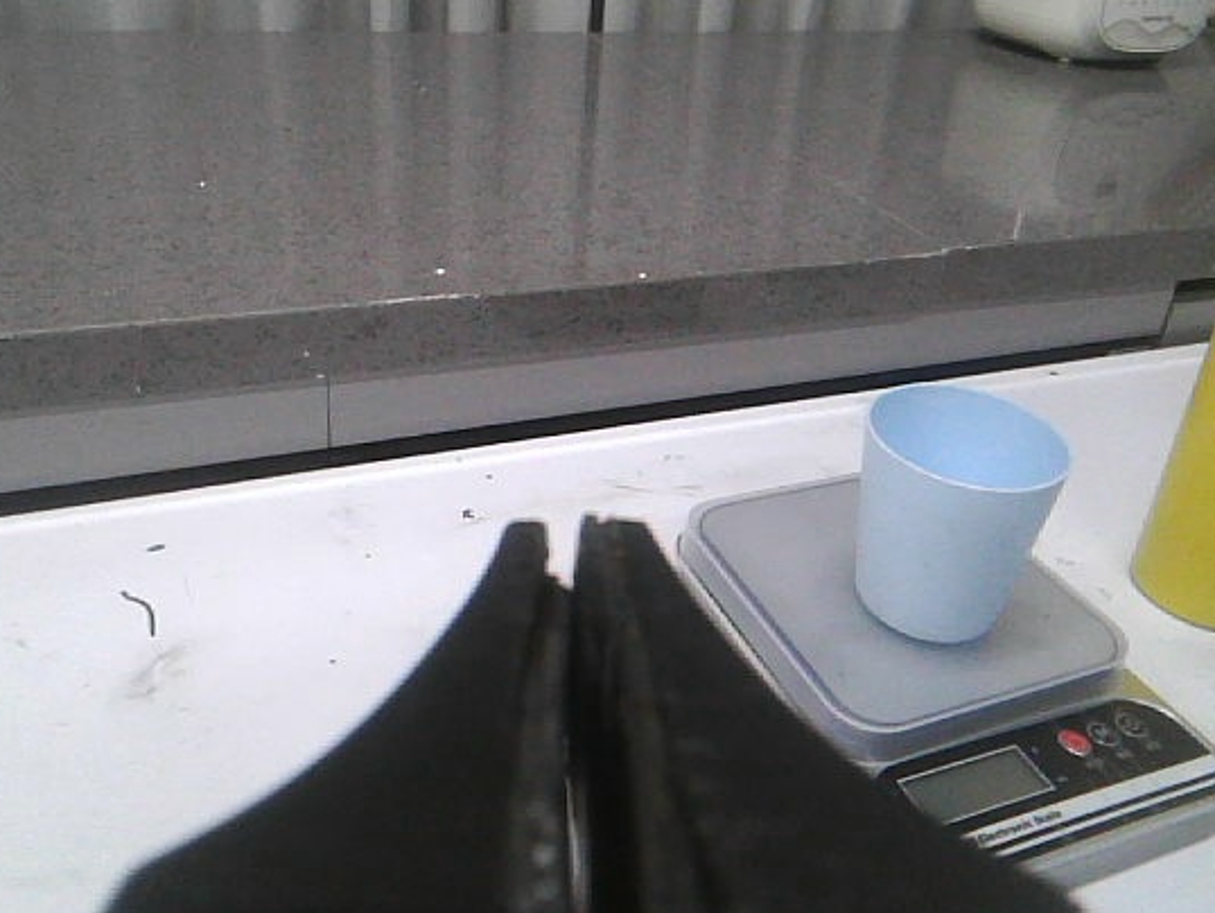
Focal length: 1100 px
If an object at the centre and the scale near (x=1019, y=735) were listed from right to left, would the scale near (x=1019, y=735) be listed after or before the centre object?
Before.
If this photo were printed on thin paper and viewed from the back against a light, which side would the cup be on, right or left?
Left.
